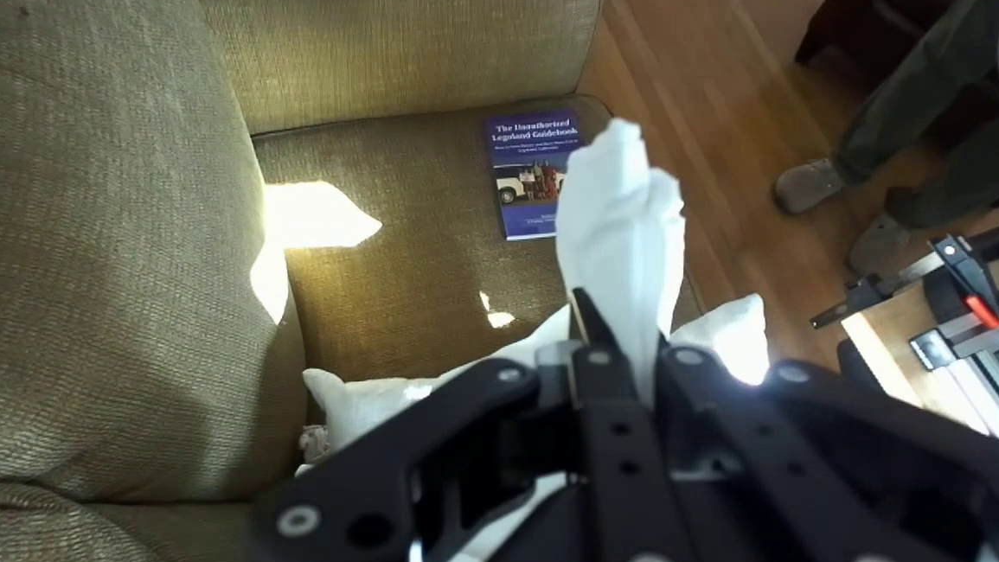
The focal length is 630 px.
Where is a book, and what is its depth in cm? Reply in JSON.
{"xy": [534, 140], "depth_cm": 100.8}
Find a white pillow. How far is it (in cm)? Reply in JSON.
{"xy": [726, 330], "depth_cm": 62.0}
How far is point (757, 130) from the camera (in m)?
1.776
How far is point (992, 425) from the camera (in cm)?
61.4
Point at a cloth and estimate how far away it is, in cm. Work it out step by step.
Location: (618, 216)
Endpoints: (559, 259), (683, 264)
Size in pixels = √((683 − 559)² + (264 − 259)²) = 124 px
Actual size ≈ 3.2 cm
Distance from the camera = focal length × actual size / size in pixels = 630 × 3.2 / 124 = 16.3 cm
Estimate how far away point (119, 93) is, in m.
0.570
